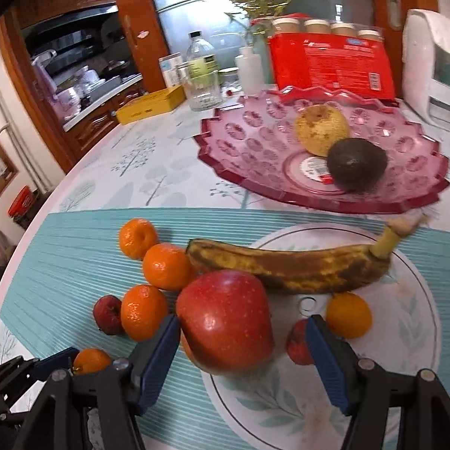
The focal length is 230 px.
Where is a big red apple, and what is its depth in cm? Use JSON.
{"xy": [227, 322], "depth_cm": 10.6}
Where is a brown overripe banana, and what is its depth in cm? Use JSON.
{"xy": [291, 268], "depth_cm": 15.5}
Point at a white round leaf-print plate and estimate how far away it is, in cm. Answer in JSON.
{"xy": [404, 346], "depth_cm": 13.7}
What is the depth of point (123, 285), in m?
0.208
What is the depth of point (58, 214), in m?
0.318
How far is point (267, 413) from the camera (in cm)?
13.2
